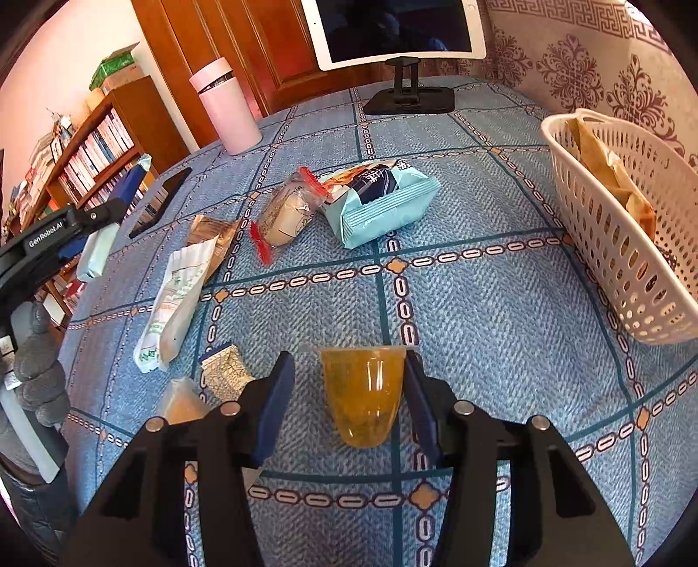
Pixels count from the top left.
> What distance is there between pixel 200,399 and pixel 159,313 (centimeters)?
They're about 7.3 centimeters apart.
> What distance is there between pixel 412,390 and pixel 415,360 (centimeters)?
They're about 1.3 centimeters apart.
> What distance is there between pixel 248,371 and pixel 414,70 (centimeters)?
They're about 43.7 centimeters apart.
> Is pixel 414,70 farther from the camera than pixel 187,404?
yes
